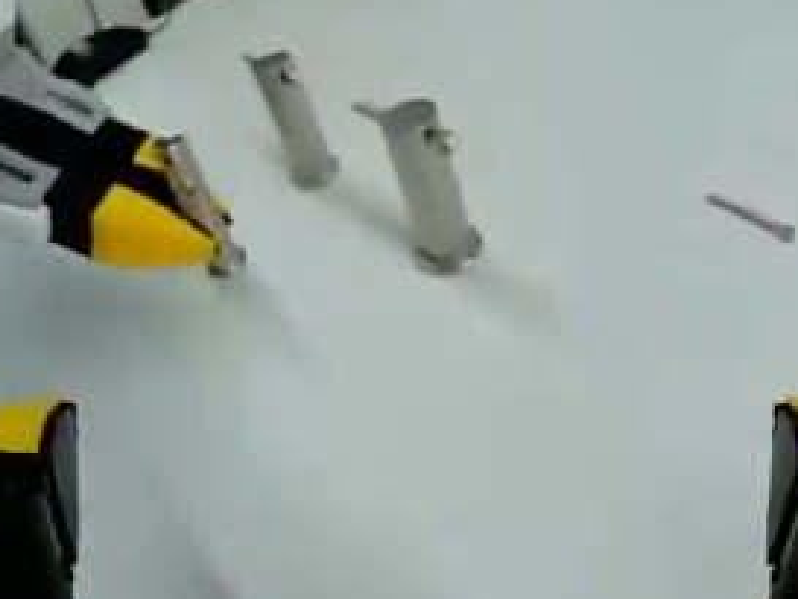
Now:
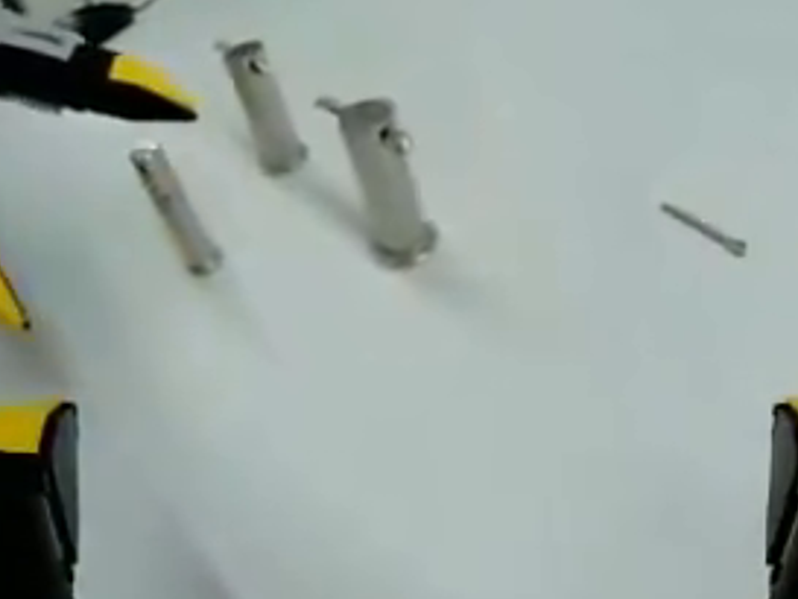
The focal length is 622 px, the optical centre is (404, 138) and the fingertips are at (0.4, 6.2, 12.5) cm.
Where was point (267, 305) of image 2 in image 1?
[301, 315]
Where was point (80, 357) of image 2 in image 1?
[107, 374]
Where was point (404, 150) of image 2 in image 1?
[450, 149]
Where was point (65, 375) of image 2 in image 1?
[83, 386]
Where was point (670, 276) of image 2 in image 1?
[710, 271]
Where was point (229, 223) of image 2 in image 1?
[261, 237]
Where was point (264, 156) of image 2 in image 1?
[295, 169]
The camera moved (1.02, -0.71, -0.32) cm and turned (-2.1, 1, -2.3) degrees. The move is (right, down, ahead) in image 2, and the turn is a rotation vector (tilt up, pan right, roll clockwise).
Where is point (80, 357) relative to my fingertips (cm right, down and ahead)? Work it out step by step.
Same point in image 1: (107, 374)
Lens distortion: too large to triangulate
Depth by eye ≈ 22.5 cm
Right of the camera ≈ -13.7 cm
Down from the camera ≈ 9.3 cm
From the fingertips = (right, down, depth) - fingertips = (-13.7, 9.3, 22.5) - (0.4, 6.2, 12.5) = (-14.1, 3.1, 10.0) cm
Between the fingers? no
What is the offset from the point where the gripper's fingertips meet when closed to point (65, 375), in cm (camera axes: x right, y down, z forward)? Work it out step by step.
Same point in image 1: (83, 386)
Lens distortion: too large to triangulate
Depth by eye ≈ 21.8 cm
Right of the camera ≈ -14.1 cm
Down from the camera ≈ 9.9 cm
From the fingertips = (right, down, depth) - fingertips = (-14.1, 9.9, 21.8) - (0.4, 6.2, 12.5) = (-14.5, 3.7, 9.3) cm
Between the fingers? no
